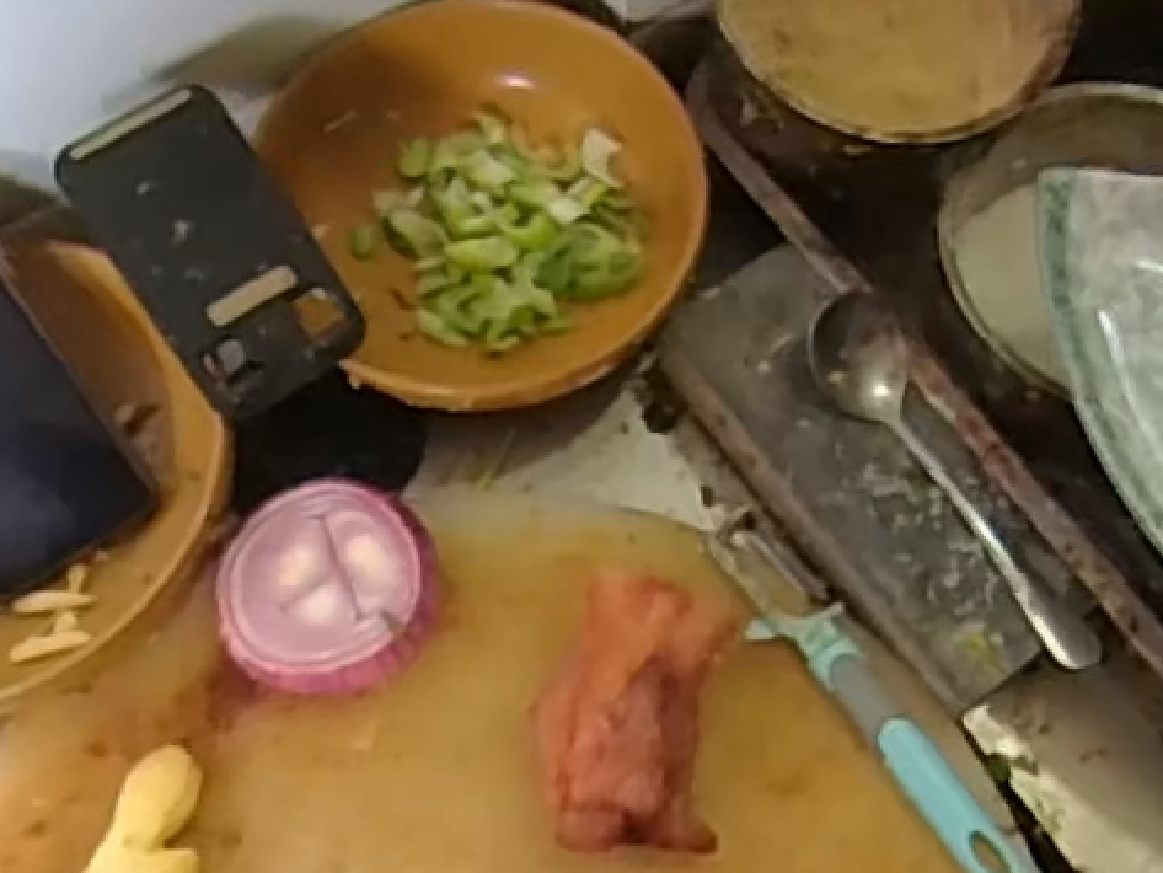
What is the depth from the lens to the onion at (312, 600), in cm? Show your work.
Edges: (214, 587), (437, 587)
Physical size parallel to the image plane ≈ 8.6 cm
Apparent size = 437 - 214 = 223 px
Focal length ≈ 1380 px
Distance = focal length × physical size / apparent size = 1380 × 8.6 / 223 = 53.2 cm
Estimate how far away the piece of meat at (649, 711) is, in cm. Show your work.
Edges: (611, 569), (611, 850)
Physical size parallel to the image plane ≈ 10.4 cm
Apparent size = 850 - 569 = 281 px
Distance = focal length × physical size / apparent size = 1380 × 10.4 / 281 = 51.1 cm
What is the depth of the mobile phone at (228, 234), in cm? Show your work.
Edges: (117, 117), (308, 384)
Physical size parallel to the image plane ≈ 12.4 cm
Apparent size = √((308 - 117)² + (384 - 117)²) = 328 px
Distance = focal length × physical size / apparent size = 1380 × 12.4 / 328 = 52.2 cm
